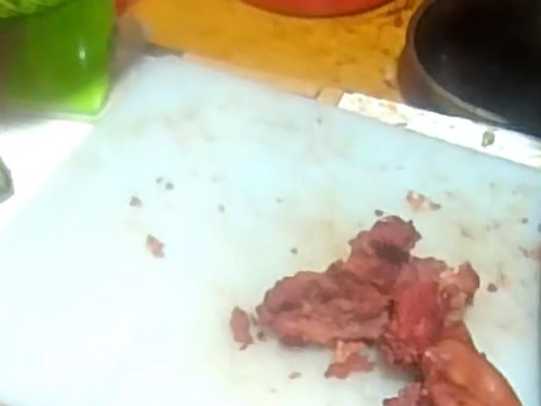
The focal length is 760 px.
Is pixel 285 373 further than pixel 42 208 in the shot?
No

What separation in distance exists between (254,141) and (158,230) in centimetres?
11.1

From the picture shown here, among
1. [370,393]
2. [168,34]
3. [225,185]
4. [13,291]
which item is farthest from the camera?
[168,34]

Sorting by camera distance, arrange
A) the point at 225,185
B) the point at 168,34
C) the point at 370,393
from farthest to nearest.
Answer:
the point at 168,34 → the point at 225,185 → the point at 370,393

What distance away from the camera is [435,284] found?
45.2 centimetres

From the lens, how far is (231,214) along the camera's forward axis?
550 millimetres

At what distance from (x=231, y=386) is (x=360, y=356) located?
82 millimetres

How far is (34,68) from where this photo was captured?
0.653 metres

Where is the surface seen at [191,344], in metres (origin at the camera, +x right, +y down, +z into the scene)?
(-0.051, 0.091, 0.485)

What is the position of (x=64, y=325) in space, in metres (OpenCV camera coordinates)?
(-0.133, 0.080, 0.495)

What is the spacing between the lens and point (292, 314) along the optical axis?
0.470m

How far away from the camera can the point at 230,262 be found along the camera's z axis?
52.1cm

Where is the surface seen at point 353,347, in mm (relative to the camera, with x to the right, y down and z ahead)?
(53, 91, 470)

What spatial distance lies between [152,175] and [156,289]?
0.350 feet

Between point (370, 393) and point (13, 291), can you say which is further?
point (13, 291)

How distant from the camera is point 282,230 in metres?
0.537

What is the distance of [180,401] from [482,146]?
0.320 m

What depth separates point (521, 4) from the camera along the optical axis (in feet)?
2.632

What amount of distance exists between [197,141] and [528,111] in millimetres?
394

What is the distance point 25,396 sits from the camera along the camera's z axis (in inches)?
18.29

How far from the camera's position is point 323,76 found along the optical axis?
0.824 metres

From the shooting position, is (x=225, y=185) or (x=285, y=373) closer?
(x=285, y=373)

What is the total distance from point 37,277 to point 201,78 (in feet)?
0.754
